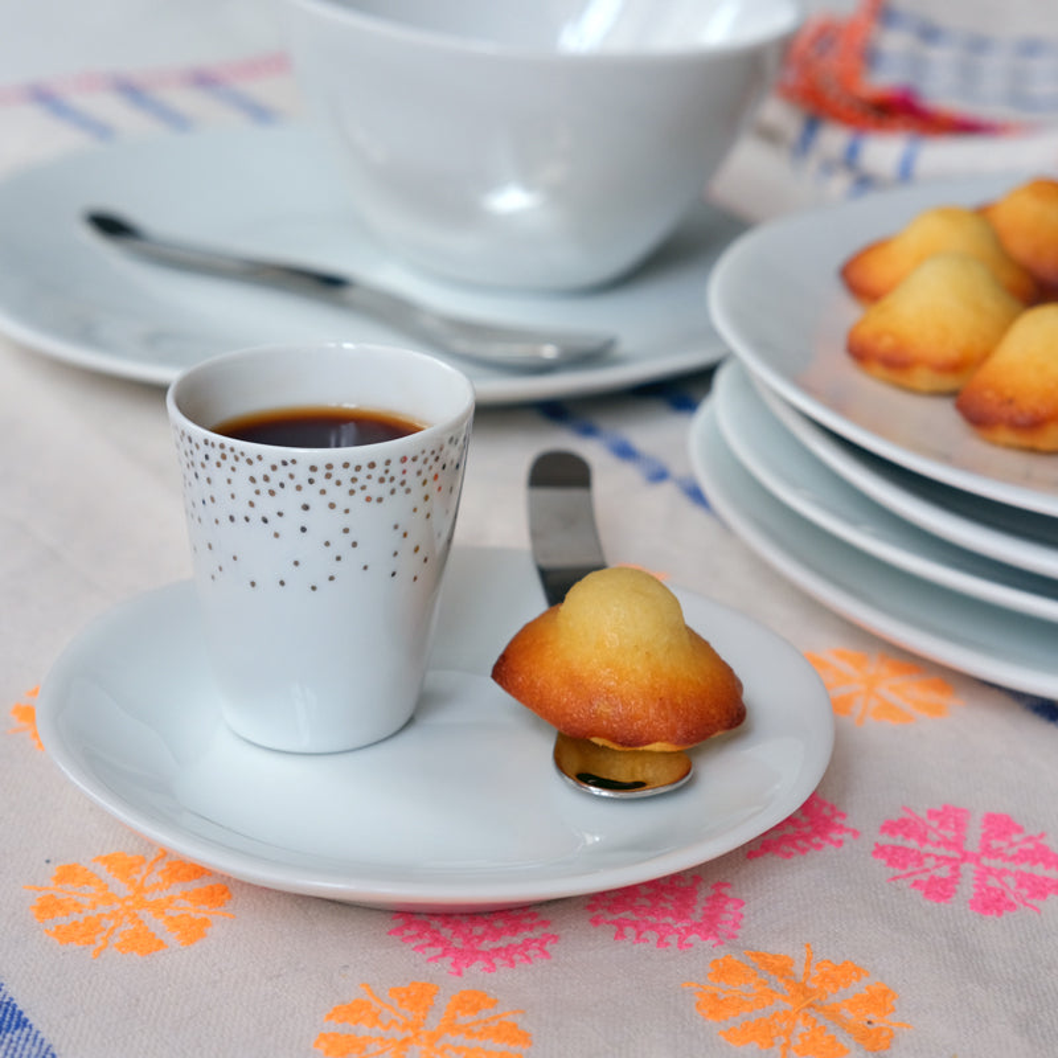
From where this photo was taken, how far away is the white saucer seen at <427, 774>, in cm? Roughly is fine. 40 cm
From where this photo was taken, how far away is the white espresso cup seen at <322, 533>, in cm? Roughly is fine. 38 cm
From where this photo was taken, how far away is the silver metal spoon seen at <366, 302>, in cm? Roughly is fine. 60 cm
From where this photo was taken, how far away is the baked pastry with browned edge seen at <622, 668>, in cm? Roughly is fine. 39 cm
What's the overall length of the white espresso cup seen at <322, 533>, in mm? 81 mm
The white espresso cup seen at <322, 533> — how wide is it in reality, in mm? 51 mm
